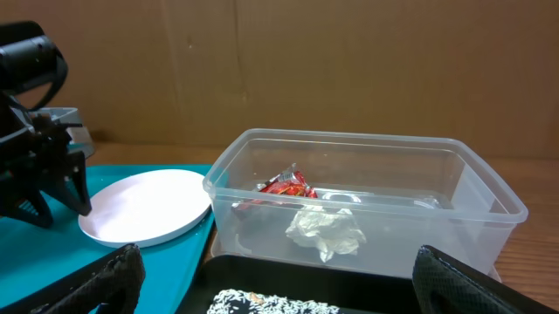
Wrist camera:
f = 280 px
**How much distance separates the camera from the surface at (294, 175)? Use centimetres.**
43.5 cm

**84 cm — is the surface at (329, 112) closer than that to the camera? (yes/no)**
yes

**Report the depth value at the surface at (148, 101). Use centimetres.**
63.8 cm

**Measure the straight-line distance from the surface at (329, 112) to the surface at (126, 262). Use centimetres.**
54.0 cm

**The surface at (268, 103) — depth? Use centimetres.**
59.9 cm

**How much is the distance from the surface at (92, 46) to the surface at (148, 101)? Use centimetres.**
15.8 cm

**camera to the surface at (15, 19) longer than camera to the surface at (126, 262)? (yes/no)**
yes

